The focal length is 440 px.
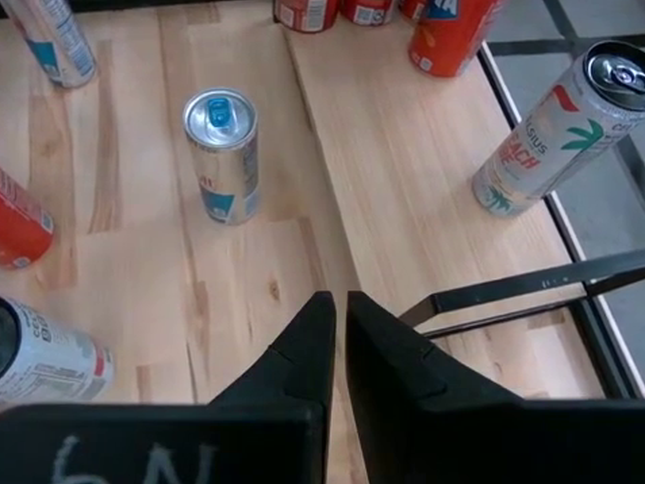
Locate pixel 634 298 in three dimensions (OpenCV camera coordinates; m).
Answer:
(0.970, 0.175, 1.395)

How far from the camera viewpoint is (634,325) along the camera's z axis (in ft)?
4.47

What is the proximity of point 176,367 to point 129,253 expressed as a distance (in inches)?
4.46

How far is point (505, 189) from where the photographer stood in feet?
1.22

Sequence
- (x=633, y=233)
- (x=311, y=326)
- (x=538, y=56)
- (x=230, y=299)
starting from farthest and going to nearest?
(x=538, y=56) → (x=633, y=233) → (x=230, y=299) → (x=311, y=326)

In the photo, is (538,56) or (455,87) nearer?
(455,87)

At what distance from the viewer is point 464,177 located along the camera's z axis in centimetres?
41.8

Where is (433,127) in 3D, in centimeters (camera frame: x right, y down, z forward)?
(10.8, -11.2, 43.5)

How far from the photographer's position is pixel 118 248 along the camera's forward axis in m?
0.40

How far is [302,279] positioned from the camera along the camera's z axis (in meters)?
0.41

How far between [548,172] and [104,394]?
0.39 meters

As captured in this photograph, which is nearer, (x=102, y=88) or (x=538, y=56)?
(x=102, y=88)

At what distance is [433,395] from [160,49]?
525 millimetres

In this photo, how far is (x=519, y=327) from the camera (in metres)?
0.42

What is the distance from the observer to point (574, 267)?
9.63 inches

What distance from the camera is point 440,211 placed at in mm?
401

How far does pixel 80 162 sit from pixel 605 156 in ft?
5.65

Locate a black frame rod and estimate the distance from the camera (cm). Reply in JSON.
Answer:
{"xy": [578, 276], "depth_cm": 24.3}
